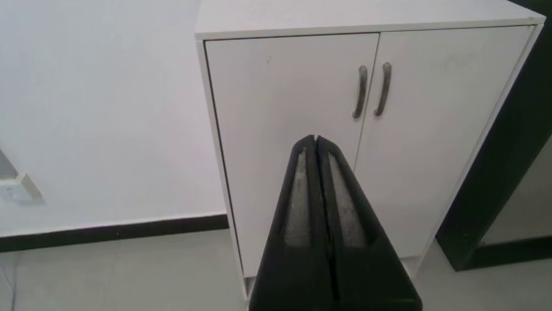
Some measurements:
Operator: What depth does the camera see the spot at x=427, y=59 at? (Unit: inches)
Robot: 19.9
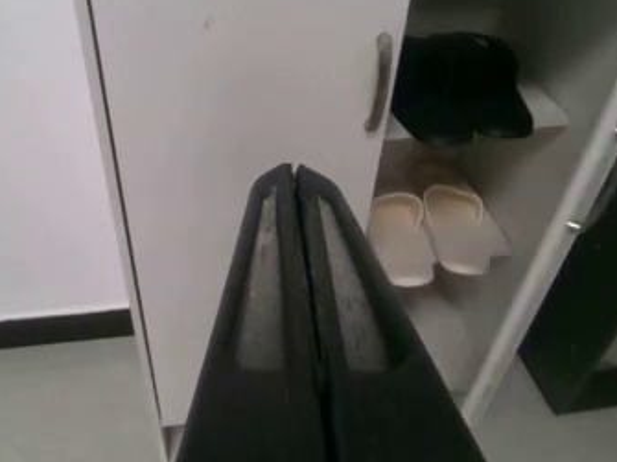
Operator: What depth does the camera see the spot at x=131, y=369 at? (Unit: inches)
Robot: 42.3
